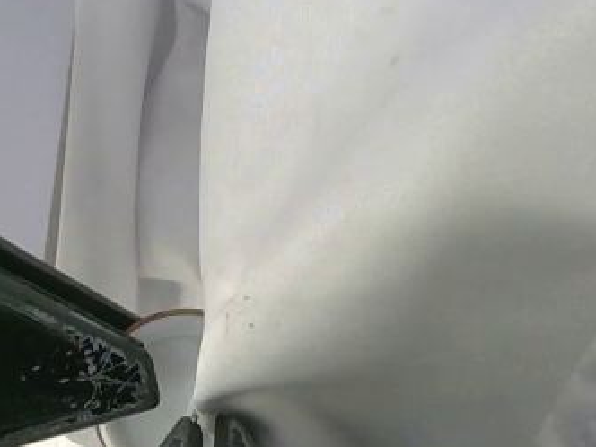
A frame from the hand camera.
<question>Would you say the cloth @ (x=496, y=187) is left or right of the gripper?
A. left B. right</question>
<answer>B</answer>
